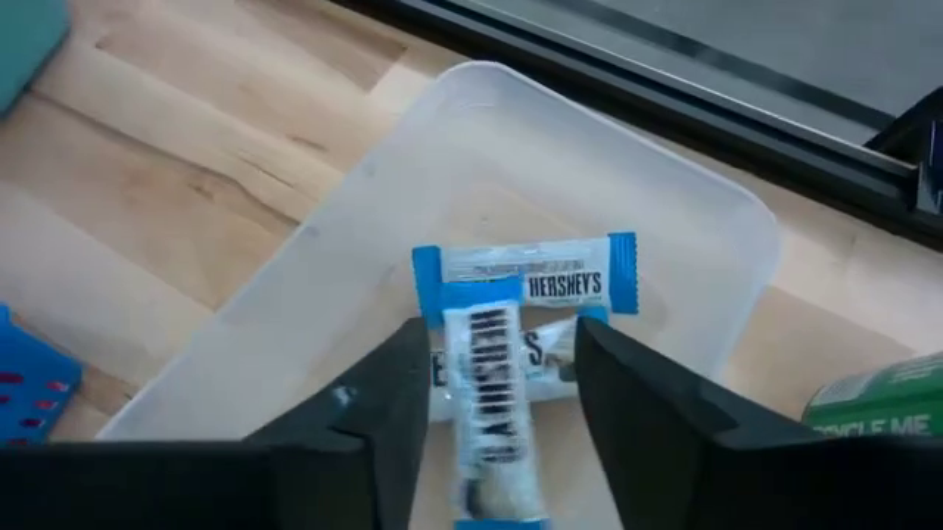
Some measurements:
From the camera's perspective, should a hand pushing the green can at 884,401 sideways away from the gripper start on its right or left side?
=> left
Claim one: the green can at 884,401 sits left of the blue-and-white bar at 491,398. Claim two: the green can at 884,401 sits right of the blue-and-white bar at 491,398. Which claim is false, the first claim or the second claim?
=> the first claim
